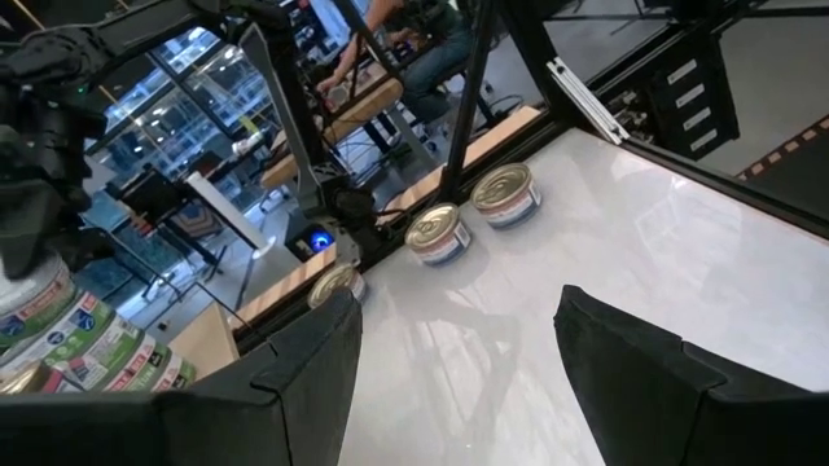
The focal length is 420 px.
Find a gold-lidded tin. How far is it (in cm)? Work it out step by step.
Pixel: (505, 193)
Endpoints: (478, 210), (534, 182)
Span in the image = √((534 - 478)² + (210 - 182)²) = 63 px
Actual span ≈ 7.7 cm
Depth = focal length · actual span / span in the image = 420 · 7.7 / 63 = 51.3 cm
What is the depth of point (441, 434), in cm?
37.6
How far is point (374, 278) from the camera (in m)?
0.65
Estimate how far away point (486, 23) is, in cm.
55.9
